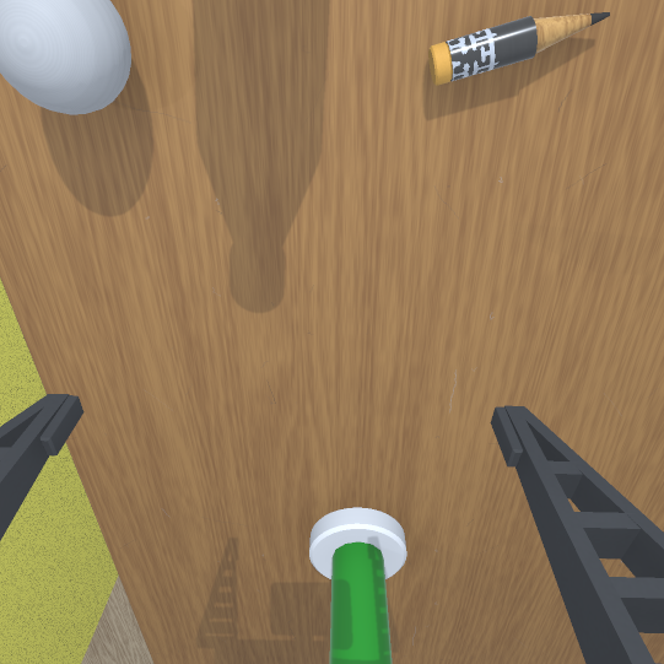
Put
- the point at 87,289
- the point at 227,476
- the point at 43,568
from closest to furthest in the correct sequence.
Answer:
1. the point at 87,289
2. the point at 227,476
3. the point at 43,568

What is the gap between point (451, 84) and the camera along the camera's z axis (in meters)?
0.257

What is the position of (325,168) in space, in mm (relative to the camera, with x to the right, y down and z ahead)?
(-4, -95, 280)

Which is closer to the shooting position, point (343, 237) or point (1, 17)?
point (1, 17)

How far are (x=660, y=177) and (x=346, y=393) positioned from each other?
241 mm

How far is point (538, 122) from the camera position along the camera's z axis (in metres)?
0.265

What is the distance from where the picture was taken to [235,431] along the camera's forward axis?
38.7 cm

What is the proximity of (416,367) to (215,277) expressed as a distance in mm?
156

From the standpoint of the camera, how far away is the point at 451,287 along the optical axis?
1.042ft

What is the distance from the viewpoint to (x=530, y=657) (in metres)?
0.560

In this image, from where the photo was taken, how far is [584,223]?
29.4 cm

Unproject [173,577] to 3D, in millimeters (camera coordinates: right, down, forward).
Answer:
(-164, 254, 492)

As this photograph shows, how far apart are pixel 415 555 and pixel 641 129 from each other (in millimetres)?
396

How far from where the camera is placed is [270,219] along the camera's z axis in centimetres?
29.6

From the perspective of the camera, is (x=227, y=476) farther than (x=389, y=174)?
Yes

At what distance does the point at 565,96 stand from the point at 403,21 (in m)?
0.096

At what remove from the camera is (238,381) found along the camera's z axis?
0.361m
